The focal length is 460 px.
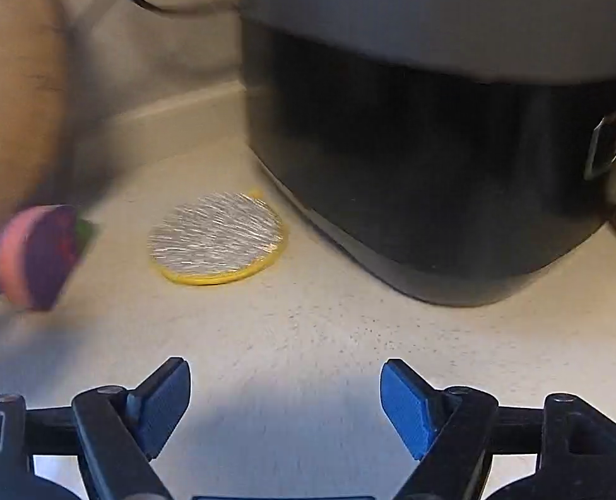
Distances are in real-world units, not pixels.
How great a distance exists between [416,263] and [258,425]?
127 millimetres

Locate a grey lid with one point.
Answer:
(438, 30)

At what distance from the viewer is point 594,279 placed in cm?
29.9

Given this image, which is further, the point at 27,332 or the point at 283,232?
the point at 283,232

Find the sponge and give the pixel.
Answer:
(39, 266)

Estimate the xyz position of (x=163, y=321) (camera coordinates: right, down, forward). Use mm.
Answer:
(-91, 45, 285)

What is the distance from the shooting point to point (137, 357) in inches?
10.28

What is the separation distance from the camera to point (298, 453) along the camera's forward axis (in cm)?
21.3

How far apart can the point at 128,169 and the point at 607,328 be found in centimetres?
44.4

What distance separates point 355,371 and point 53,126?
0.30m

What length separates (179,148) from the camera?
476 mm

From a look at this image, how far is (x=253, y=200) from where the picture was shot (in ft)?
1.26

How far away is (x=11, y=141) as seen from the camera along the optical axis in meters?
0.33

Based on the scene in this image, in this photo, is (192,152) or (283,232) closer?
(283,232)

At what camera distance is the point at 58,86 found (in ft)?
1.08

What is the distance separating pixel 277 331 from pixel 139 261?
0.414 ft

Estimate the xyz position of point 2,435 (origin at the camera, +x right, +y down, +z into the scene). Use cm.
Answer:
(-5.3, 3.2, 6.5)

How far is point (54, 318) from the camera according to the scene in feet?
0.94

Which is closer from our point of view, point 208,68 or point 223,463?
point 223,463
